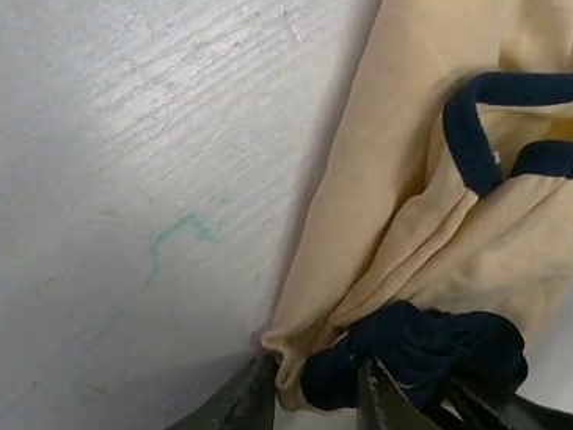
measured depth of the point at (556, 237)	0.160m
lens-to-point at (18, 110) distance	0.107m
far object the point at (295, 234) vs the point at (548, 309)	the point at (548, 309)
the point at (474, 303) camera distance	0.158m
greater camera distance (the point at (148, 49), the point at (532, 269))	the point at (532, 269)
